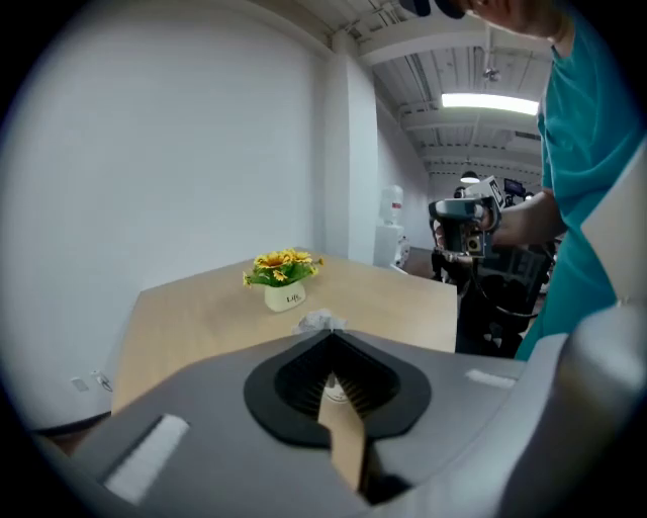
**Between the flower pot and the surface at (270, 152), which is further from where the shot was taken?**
The surface at (270, 152)

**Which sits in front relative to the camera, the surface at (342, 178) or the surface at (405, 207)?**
The surface at (342, 178)

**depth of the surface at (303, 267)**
18.3 inches

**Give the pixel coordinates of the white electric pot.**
The camera can't see the white electric pot from here.

